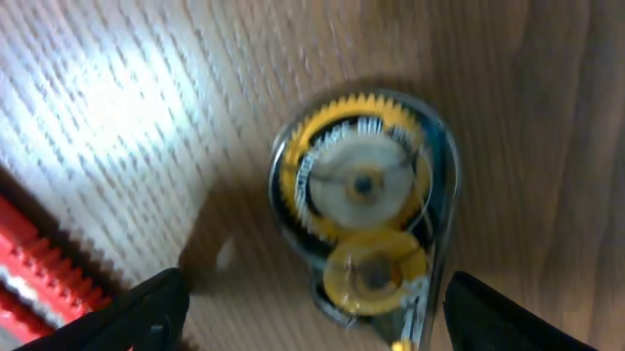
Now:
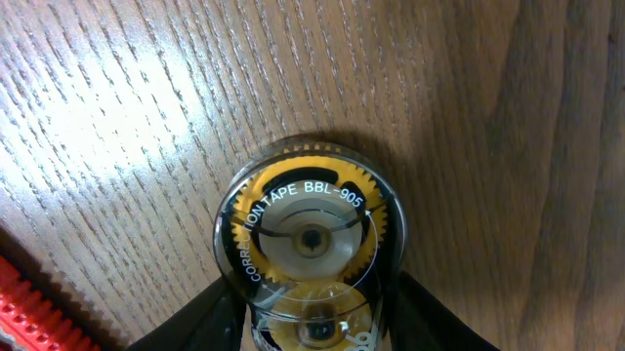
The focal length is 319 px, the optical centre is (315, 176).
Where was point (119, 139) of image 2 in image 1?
[138, 84]
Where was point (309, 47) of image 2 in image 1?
out of view
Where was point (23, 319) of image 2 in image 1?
[44, 276]
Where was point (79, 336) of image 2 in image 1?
[101, 295]
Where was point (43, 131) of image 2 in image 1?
[58, 76]
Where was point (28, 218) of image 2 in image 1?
[44, 171]
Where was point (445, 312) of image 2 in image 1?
on the gripper
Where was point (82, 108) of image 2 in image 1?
[99, 50]
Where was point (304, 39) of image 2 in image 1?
out of view
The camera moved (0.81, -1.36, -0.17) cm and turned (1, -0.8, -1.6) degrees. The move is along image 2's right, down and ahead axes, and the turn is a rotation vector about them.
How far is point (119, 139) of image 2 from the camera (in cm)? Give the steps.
In image 1: (138, 84)
Lens distortion: small
With the camera's turn undone = (138, 84) rotated by (-1, 0.8, 1.6) degrees = (147, 86)
Parallax in y = 86 - 139 = -53 px
Pixels from centre = 86 - 176 = -90 px
Depth = (focal length * move down - pixels from centre * move ahead) / parallax = (319 * (-1.36) - (-90) * (-0.17)) / (-53) = (-433.84 - 15.3) / (-53) = -449.14 / (-53) = 8.5 cm
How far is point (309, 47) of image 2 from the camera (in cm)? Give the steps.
In image 1: out of view, so can't triangulate
Depth by eye: about 7.7 cm
